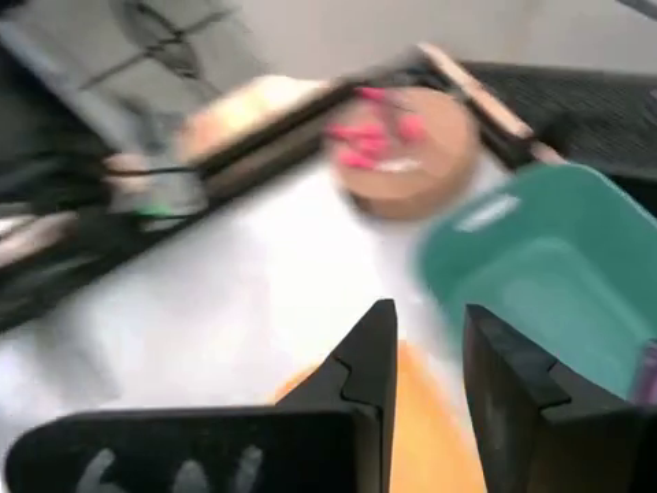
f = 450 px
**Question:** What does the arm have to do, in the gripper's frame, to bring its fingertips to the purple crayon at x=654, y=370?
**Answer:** Measured from the fingertips in the gripper frame, the purple crayon at x=654, y=370 lies 17.1 cm right, 12.9 cm down and 15.7 cm forward.

